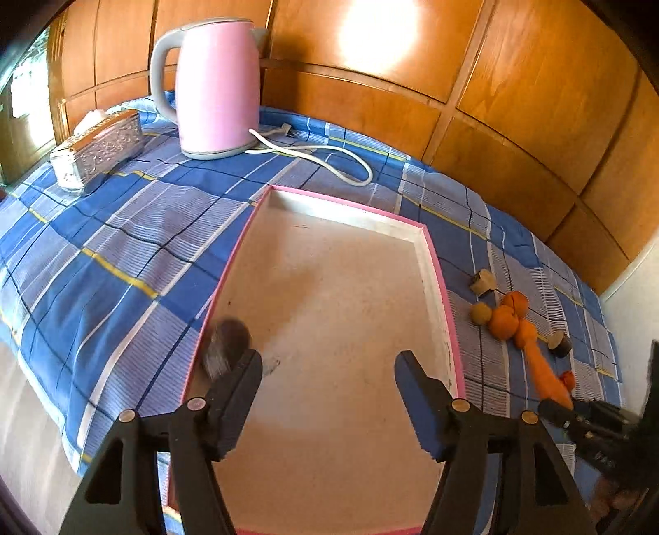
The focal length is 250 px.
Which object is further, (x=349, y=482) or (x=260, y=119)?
(x=260, y=119)

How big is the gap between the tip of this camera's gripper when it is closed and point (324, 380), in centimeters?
5.7

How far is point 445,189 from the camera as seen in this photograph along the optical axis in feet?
1.376

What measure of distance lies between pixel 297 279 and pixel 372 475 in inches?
6.83

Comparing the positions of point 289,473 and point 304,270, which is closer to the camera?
point 289,473

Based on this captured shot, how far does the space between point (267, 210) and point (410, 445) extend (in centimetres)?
26.0

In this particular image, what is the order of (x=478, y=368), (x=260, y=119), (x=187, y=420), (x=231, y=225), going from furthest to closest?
1. (x=260, y=119)
2. (x=231, y=225)
3. (x=478, y=368)
4. (x=187, y=420)

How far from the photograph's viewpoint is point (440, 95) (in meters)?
0.338

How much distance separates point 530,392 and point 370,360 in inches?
8.38

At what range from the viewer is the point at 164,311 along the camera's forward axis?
17.7 centimetres

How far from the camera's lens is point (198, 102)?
26.4 centimetres

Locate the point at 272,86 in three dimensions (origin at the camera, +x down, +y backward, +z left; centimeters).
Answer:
(-42.2, -39.9, 11.5)

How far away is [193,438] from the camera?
56 millimetres

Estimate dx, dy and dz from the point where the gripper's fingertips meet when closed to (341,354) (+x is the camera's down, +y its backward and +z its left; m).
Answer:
(0.018, -0.061, -0.011)

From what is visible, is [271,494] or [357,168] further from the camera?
[357,168]

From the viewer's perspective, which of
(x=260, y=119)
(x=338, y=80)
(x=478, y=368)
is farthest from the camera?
(x=260, y=119)

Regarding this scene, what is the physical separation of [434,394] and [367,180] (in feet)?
1.150

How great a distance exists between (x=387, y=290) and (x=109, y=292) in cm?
27.1

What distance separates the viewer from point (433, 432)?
0.066 meters

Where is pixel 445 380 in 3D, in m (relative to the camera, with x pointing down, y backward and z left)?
(0.077, -0.184, -0.098)

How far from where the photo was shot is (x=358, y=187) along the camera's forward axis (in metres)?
0.355

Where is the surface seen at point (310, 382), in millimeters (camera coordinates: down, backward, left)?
(68, -173, 12)

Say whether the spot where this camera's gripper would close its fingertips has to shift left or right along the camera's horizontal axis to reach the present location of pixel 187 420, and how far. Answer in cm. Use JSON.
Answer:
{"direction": "left", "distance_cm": 4.3}

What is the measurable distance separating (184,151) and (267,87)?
23.7 centimetres

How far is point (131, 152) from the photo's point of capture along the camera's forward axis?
0.316m

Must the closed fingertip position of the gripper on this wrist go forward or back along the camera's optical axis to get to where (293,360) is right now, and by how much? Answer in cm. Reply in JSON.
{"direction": "forward", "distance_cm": 4.9}

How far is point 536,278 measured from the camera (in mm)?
343
